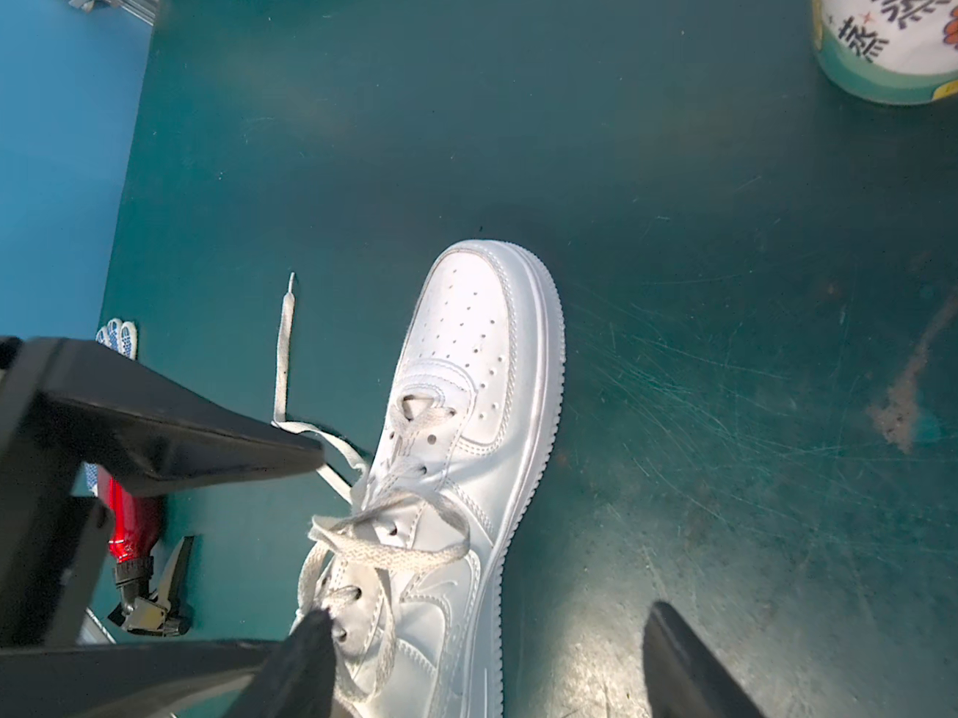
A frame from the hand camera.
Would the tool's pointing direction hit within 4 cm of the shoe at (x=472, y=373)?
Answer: yes
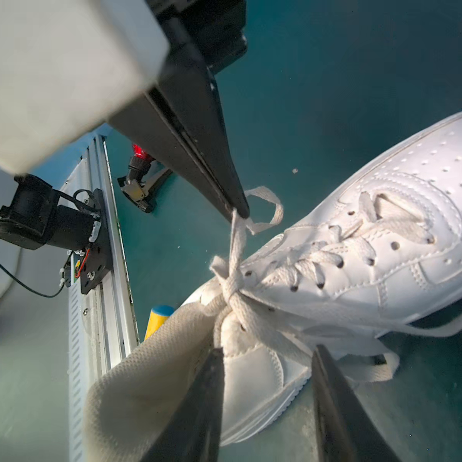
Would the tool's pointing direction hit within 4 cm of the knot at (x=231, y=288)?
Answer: yes
